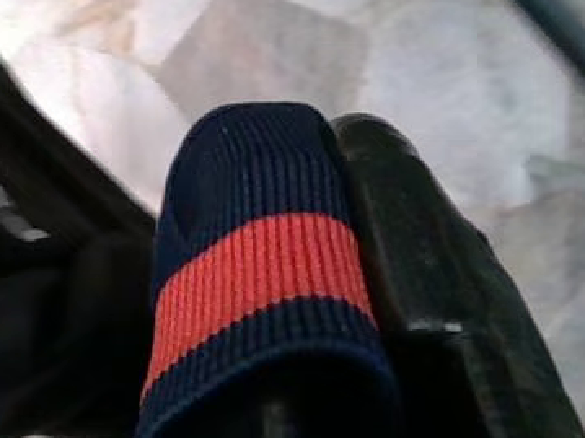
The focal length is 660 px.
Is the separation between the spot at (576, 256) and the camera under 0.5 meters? No.
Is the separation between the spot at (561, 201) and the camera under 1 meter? Yes.
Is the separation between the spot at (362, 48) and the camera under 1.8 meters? Yes.
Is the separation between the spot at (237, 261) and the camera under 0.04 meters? No.
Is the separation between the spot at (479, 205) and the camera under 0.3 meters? No.
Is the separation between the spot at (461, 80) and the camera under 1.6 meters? Yes.
